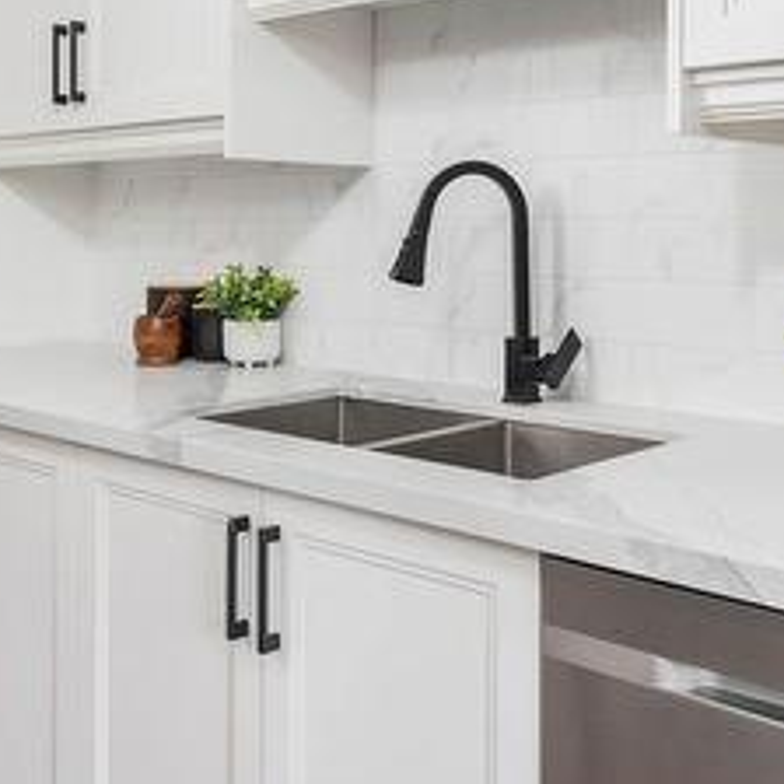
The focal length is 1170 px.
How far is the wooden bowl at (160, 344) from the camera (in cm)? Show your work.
Edges: (157, 314), (157, 367)
Physical size ≈ 11.1 cm
Size in the image = 367 − 314 = 53 px
Distance from the camera = focal length × physical size / size in the image = 1170 × 11.1 / 53 = 245.0 cm
